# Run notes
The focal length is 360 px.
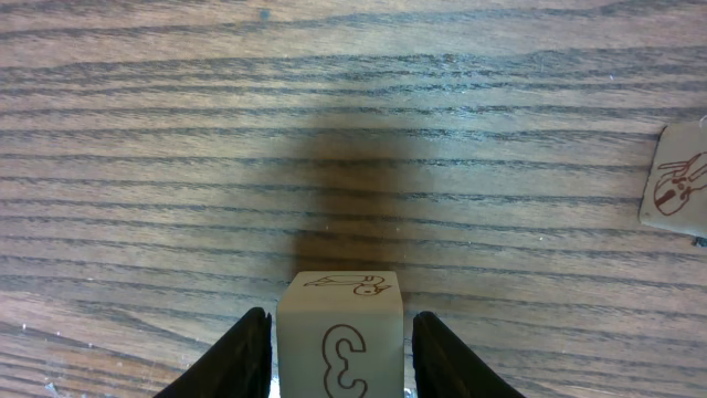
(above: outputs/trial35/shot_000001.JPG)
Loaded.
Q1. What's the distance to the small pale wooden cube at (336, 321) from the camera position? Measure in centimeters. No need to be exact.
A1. 8

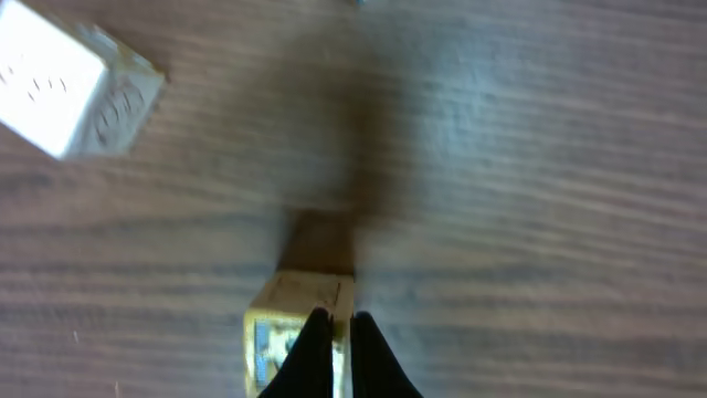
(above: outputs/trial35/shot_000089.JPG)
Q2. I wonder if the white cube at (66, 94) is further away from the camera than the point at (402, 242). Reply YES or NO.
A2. NO

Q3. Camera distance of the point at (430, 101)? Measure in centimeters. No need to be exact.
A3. 11

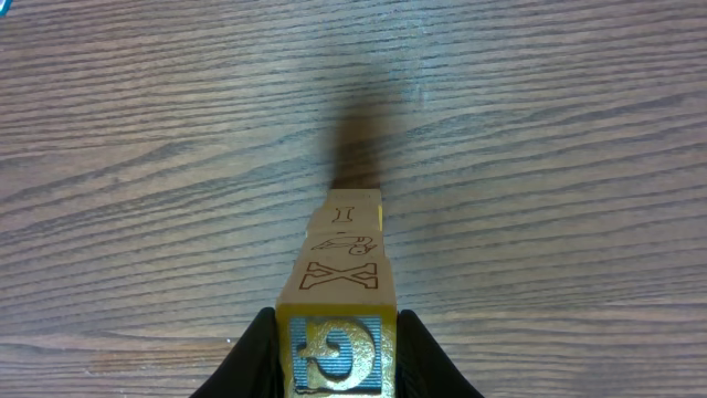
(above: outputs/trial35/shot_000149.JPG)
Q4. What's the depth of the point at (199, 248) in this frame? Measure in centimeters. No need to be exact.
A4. 22

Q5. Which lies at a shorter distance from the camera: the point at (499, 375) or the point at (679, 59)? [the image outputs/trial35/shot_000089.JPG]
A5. point at (679, 59)

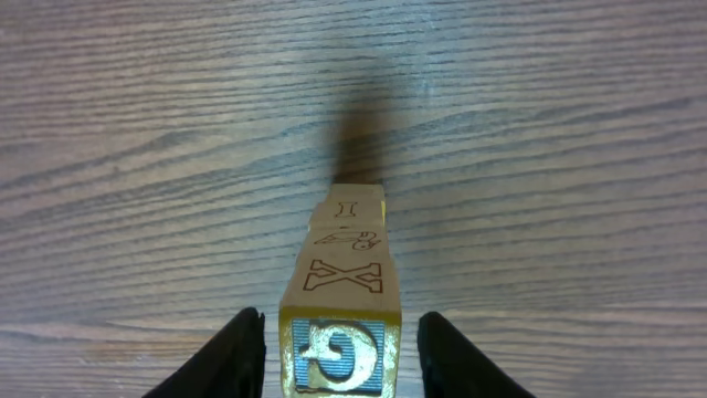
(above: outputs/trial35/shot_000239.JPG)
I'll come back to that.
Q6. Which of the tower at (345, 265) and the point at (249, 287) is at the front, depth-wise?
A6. tower at (345, 265)

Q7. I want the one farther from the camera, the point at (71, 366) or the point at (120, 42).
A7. point at (71, 366)

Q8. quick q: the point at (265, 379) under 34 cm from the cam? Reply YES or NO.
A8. YES

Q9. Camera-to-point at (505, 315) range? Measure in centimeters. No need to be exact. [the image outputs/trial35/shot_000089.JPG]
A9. 13

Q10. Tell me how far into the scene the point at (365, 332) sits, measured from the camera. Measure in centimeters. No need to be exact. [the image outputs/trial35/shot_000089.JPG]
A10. 8

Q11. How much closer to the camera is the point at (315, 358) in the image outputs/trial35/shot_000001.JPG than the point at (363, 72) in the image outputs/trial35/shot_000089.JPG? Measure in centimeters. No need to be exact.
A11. 3

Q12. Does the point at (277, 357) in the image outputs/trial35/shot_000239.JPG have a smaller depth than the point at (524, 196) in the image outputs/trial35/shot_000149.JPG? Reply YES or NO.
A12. NO

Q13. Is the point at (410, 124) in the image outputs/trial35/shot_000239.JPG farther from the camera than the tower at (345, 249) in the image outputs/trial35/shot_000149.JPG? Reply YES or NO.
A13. YES

